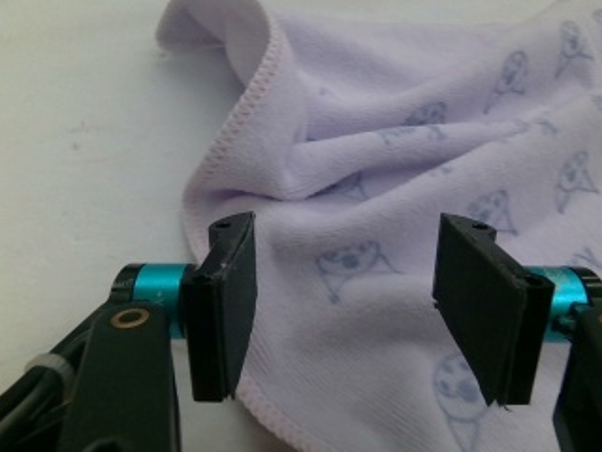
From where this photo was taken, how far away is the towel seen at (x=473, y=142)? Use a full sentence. From the viewpoint of this photo, the towel seen at (x=473, y=142) is 13.7 cm away.
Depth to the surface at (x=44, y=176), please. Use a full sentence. From the lens, the surface at (x=44, y=176) is about 14.1 cm away.
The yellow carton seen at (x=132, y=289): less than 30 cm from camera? I don't see the yellow carton anywhere in the frame.
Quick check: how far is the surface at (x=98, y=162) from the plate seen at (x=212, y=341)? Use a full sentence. I can't tell, because I don't see any plate.
